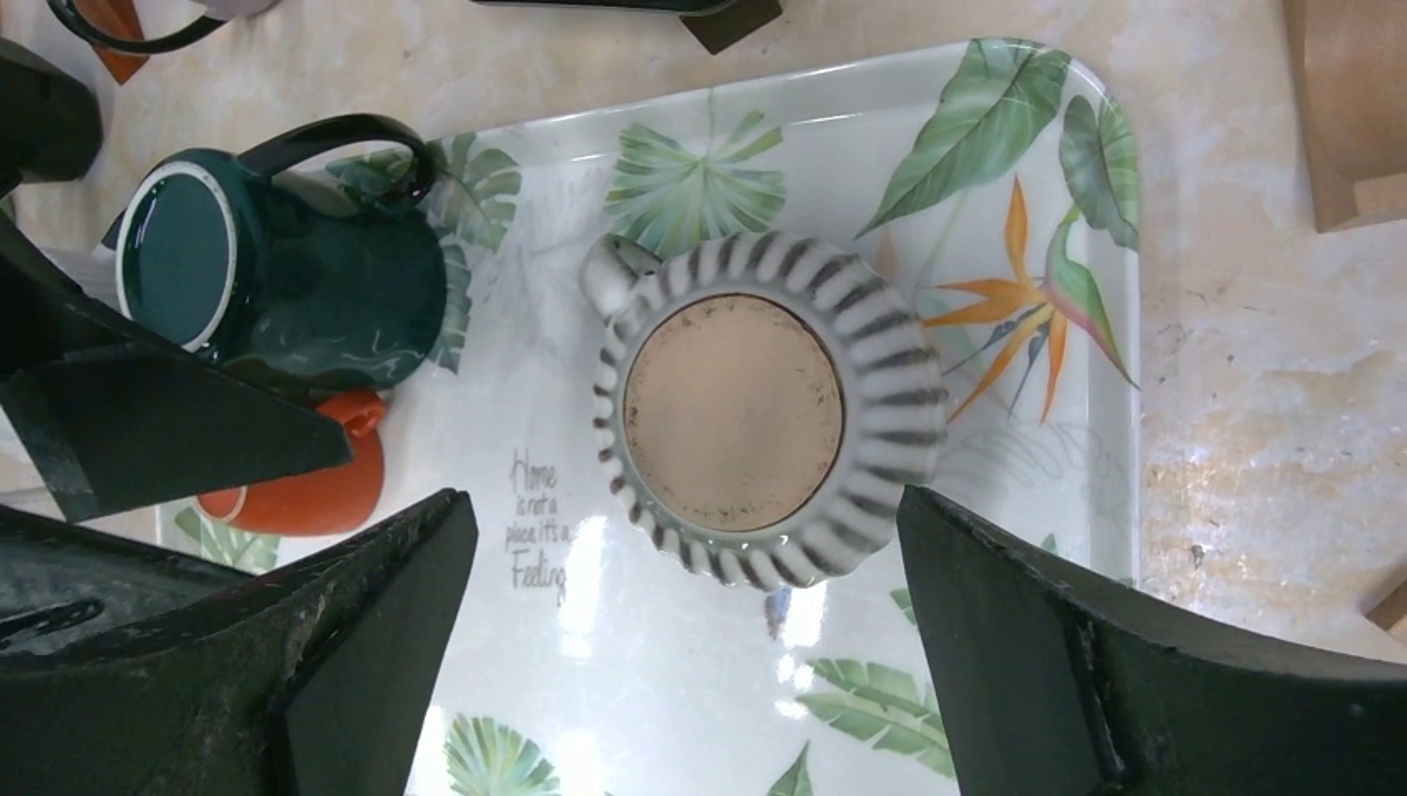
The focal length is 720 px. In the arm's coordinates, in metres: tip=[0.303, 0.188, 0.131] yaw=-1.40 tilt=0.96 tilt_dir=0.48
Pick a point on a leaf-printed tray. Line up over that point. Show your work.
Leaf-printed tray: pixel (642, 680)
Going straight down, the gripper lands at: (737, 489)
Offset right in the picture ≈ -0.068 m
Offset up in the picture ≈ -0.084 m
Picture right, in the arm's axes = (cos(yaw), sin(yaw)) = (cos(-1.40), sin(-1.40)) = (0.170, -0.985)
Picture up, in the arm's axes = (-sin(yaw), cos(yaw)) = (0.985, 0.170)
Move = offset right × picture right + offset up × picture up = -0.068 × (0.170, -0.985) + (-0.084) × (0.985, 0.170) = (-0.094, 0.053) m
New position = tip + move = (0.303, 0.188) + (-0.094, 0.053) = (0.209, 0.241) m
Length of the move = √((-0.094)² + 0.053²) = 0.108 m
Lined up to begin with (within 0.02 m)? 0.108 ≥ 0.02, so no
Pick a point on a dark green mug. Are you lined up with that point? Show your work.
Dark green mug: pixel (281, 274)
Going straight down, the gripper lands at: (737, 489)
Offset right in the picture ≈ -0.165 m
Offset up in the picture ≈ 0.066 m
Picture right, in the arm's axes = (cos(yaw), sin(yaw)) = (cos(-1.40), sin(-1.40)) = (0.170, -0.985)
Picture up, in the arm's axes = (-sin(yaw), cos(yaw)) = (0.985, 0.170)
Move = offset right × picture right + offset up × picture up = -0.165 × (0.170, -0.985) + 0.066 × (0.985, 0.170) = (0.037, 0.174) m
New position = tip + move = (0.303, 0.188) + (0.037, 0.174) = (0.340, 0.362) m
Length of the move = √(0.037² + 0.174²) = 0.178 m
Lined up (within 0.02 m)? 0.178 ≥ 0.02, so no
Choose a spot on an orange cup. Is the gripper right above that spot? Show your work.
Orange cup: pixel (314, 504)
Going straight down, the gripper lands at: (737, 489)
Offset right in the picture ≈ -0.208 m
Offset up in the picture ≈ -0.020 m
Picture right, in the arm's axes = (cos(yaw), sin(yaw)) = (cos(-1.40), sin(-1.40)) = (0.170, -0.985)
Picture up, in the arm's axes = (-sin(yaw), cos(yaw)) = (0.985, 0.170)
Move = offset right × picture right + offset up × picture up = -0.208 × (0.170, -0.985) + (-0.020) × (0.985, 0.170) = (-0.055, 0.201) m
New position = tip + move = (0.303, 0.188) + (-0.055, 0.201) = (0.248, 0.389) m
Length of the move = √((-0.055)² + 0.201²) = 0.208 m
Lined up (within 0.02 m)? 0.208 ≥ 0.02, so no
